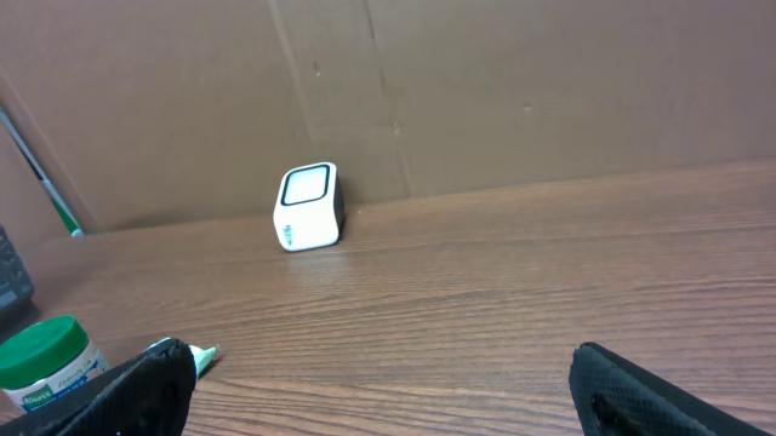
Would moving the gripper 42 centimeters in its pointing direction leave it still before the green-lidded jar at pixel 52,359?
no
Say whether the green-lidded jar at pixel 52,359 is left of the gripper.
yes
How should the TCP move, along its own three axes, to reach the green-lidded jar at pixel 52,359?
28.2 centimeters left, 17.6 centimeters down, 17.6 centimeters forward
